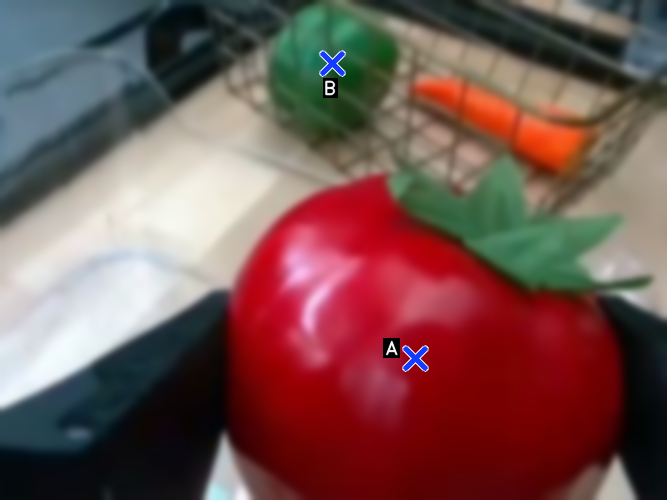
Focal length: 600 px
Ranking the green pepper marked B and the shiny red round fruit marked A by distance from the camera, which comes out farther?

the green pepper

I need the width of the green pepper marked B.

7.9 cm

